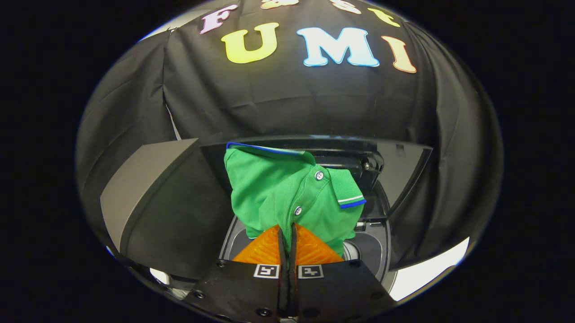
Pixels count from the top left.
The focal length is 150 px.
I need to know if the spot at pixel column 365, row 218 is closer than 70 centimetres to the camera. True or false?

True

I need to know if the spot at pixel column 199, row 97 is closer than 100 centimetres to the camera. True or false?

True

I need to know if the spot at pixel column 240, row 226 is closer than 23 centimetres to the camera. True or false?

False

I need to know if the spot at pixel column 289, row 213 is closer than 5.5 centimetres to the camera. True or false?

False

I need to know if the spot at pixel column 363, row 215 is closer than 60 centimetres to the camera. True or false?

True

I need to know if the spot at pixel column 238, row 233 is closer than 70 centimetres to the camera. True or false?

True

